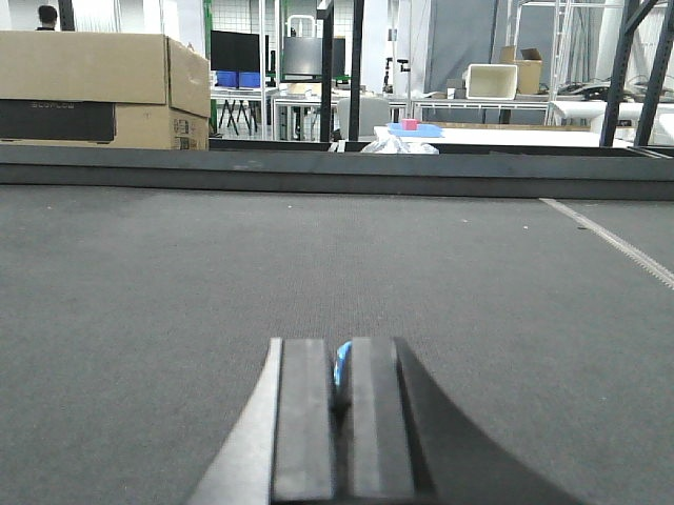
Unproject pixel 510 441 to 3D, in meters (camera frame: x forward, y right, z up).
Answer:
(0.345, 0.114, -0.136)

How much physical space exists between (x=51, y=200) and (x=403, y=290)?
0.686 meters

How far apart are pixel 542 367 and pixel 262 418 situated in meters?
0.390

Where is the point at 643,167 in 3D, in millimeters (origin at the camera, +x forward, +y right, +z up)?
(983, 576, 127)

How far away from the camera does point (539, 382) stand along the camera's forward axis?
40.8 cm

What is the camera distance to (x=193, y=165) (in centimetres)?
100.8

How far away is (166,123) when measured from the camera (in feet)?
3.335

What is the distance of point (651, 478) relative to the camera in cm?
31.1

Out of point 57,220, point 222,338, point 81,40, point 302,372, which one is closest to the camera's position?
point 302,372

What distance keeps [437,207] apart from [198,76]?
0.600 metres

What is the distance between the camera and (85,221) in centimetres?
79.9

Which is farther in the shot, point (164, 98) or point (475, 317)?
point (164, 98)

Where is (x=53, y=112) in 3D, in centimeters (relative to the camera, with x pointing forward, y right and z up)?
(101.3, -54.6, 23.9)

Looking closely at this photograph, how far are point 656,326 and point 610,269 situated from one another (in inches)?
6.11

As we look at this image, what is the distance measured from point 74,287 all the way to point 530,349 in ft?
1.520

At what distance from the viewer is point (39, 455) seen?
31.5 centimetres

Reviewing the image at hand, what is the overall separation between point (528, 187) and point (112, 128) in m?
0.814

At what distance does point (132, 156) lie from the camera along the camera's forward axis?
1.007 metres

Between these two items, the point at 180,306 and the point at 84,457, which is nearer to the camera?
the point at 84,457

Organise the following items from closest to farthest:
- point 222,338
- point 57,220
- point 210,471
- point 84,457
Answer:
point 210,471, point 84,457, point 222,338, point 57,220

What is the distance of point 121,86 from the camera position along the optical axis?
99.5 cm

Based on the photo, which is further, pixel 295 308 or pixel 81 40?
pixel 81 40

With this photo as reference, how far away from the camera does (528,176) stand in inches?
39.26
